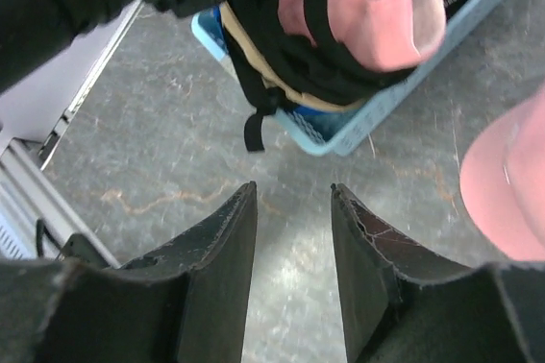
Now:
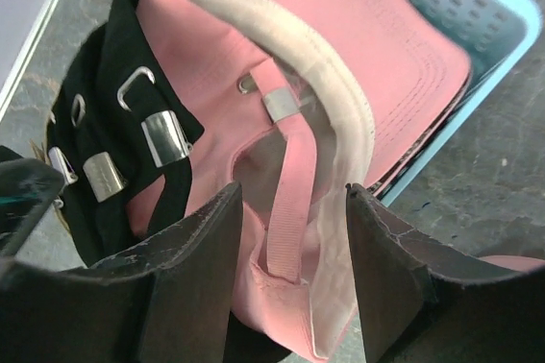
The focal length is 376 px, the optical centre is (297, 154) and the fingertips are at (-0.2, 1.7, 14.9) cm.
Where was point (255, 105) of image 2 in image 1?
out of view
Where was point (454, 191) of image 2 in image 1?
[507, 56]
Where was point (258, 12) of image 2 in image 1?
out of view
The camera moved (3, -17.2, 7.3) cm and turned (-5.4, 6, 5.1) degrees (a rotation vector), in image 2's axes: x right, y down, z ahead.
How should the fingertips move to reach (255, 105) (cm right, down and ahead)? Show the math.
Same point in image 1: out of view, so can't triangulate
Depth by eye ≈ 22.6 cm
Right of the camera = (x - centre x) × depth / focal length = (255 - 297) × 22.6 / 376 = -2.5 cm
Down from the camera = (y - centre y) × depth / focal length = (105 - 154) × 22.6 / 376 = -2.9 cm
Offset = (right, down, depth) - fingertips = (-2.5, -2.9, 22.6) - (-0.2, 1.7, 14.9) = (-2.3, -4.6, 7.7) cm
Between the fingers? no
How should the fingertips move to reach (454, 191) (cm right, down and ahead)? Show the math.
Same point in image 1: (507, 56)
Lens distortion: small
With the camera's turn undone = (507, 56) rotated by (5.4, -6, -5.1) degrees = (453, 7)
Shift in y = 7 - 191 = -184 px
Pixels from centre = 7 - 154 = -147 px
Depth = (focal length × move down - pixels from centre × move ahead) / shift = (376 × (-17.2) - (-147) × 7.3) / (-184) = (-6467.2 - (-1073.1)) / (-184) = -5394.1 / (-184) = 29.3 cm
Right of the camera = (x - centre x) × depth / focal length = (454 - 297) × 29.3 / 376 = 12.2 cm
Down from the camera = (y - centre y) × depth / focal length = (191 - 154) × 29.3 / 376 = 2.9 cm
Offset = (right, down, depth) - fingertips = (12.2, 2.9, 29.3) - (-0.2, 1.7, 14.9) = (12.4, 1.2, 14.4) cm
Between the fingers? no
